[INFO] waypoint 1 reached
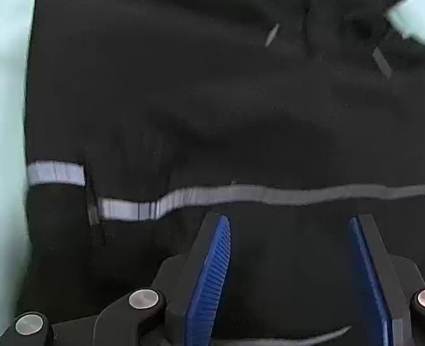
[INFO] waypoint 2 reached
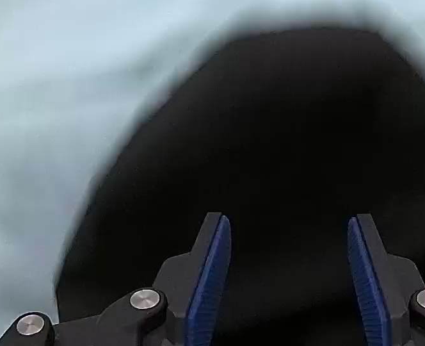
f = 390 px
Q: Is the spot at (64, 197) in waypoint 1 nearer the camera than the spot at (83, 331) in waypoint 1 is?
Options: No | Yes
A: No
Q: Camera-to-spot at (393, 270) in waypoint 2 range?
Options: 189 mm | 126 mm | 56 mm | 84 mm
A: 84 mm
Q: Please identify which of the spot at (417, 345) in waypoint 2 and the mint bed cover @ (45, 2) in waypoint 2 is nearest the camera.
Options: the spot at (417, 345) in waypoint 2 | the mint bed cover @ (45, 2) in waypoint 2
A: the spot at (417, 345) in waypoint 2
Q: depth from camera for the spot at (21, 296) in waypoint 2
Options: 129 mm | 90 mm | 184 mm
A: 184 mm
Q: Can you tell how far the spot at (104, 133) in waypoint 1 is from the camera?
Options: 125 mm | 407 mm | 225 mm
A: 225 mm
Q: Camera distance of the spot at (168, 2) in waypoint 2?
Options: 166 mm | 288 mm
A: 288 mm
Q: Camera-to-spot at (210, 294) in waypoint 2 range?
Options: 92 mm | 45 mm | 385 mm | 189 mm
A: 92 mm
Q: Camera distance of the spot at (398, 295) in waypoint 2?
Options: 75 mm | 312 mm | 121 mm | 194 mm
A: 75 mm
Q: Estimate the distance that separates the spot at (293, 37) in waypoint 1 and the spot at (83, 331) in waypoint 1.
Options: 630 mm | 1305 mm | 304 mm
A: 304 mm
